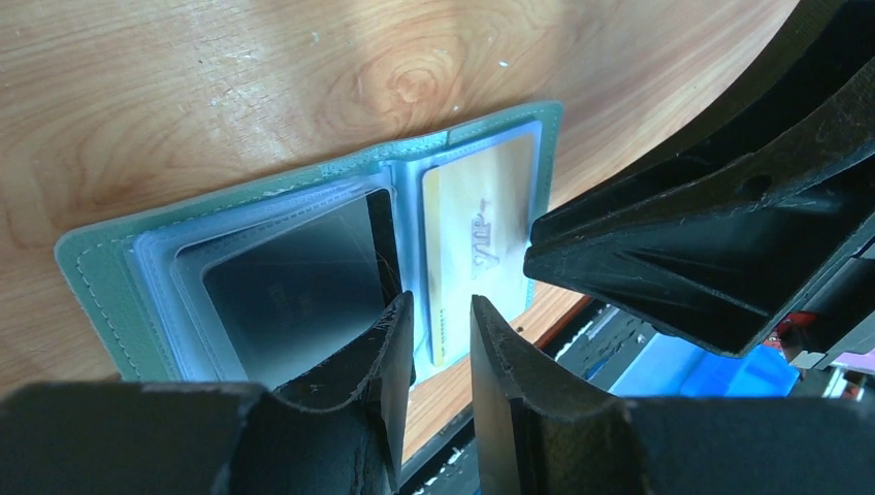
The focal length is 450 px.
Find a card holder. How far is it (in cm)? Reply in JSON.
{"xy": [229, 286], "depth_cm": 11.0}
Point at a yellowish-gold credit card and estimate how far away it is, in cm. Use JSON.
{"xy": [475, 188], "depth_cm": 15.4}
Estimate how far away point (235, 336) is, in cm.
11.5
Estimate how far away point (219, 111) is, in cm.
9.9
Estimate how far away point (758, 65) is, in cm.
13.5
